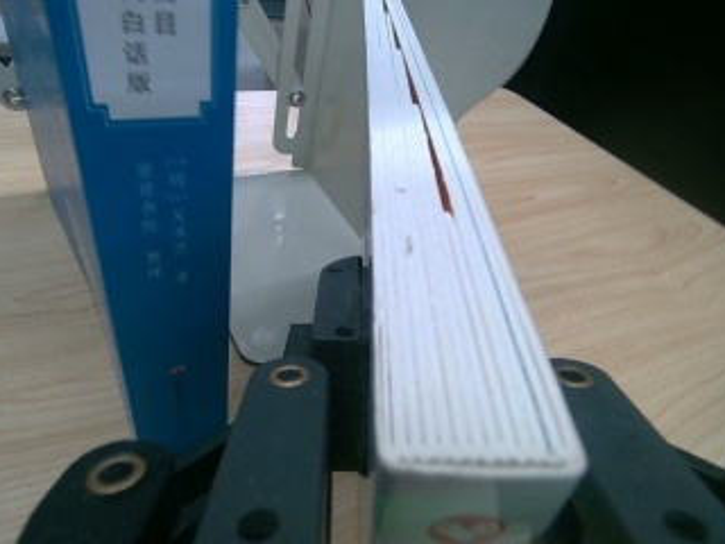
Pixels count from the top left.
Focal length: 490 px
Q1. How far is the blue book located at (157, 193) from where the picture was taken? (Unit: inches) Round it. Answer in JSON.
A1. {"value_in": 4}

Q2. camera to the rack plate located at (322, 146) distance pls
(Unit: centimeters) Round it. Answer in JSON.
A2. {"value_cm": 28}

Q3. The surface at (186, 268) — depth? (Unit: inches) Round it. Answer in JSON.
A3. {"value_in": 4}

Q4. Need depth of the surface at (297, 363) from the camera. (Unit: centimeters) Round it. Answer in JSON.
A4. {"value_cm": 8}

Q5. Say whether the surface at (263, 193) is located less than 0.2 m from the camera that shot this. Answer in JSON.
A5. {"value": false}

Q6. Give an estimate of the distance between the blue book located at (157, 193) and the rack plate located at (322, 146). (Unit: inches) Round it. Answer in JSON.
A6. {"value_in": 8}

